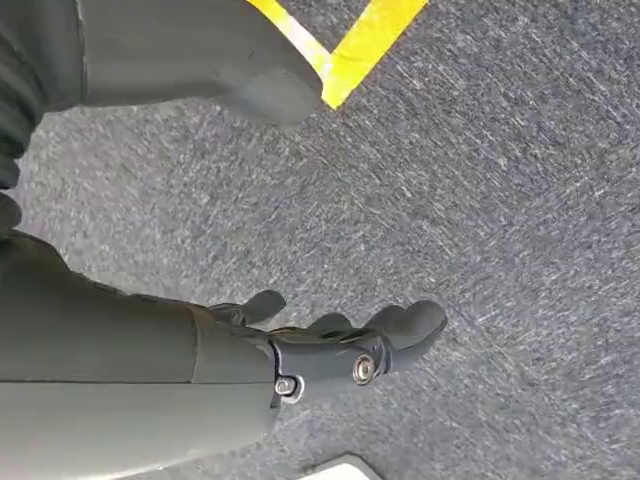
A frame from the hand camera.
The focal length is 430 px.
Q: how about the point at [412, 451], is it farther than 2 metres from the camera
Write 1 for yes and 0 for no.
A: 0
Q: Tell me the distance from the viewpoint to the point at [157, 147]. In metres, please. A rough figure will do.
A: 0.83
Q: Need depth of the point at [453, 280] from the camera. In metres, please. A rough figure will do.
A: 0.75
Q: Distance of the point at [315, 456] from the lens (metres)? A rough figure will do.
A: 1.15
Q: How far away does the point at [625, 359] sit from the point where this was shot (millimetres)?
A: 707
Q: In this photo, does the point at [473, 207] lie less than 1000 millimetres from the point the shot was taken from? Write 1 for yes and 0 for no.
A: 1
